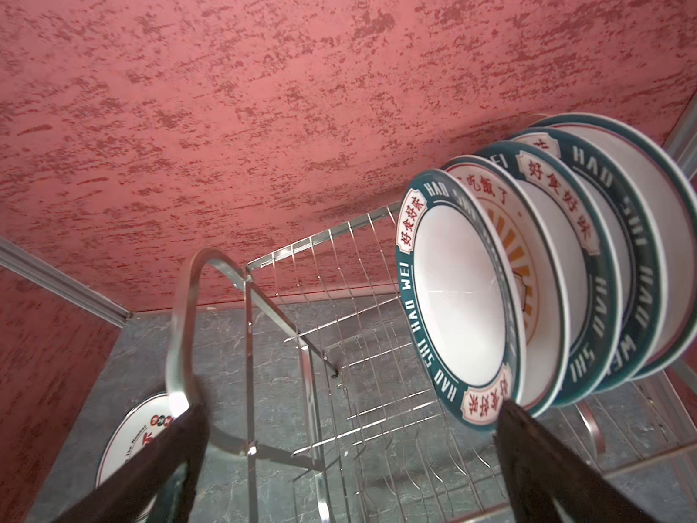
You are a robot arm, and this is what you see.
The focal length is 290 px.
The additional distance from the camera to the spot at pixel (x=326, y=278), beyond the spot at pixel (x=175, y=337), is 18.3 in.
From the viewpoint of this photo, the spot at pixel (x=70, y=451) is 25.2 in away.
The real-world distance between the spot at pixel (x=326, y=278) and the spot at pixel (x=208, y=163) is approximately 13.0 in.
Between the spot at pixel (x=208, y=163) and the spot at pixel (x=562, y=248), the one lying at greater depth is the spot at pixel (x=208, y=163).
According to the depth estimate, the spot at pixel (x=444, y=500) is 17.2 in from the camera.
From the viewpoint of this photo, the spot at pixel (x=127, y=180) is 18.3 in away.
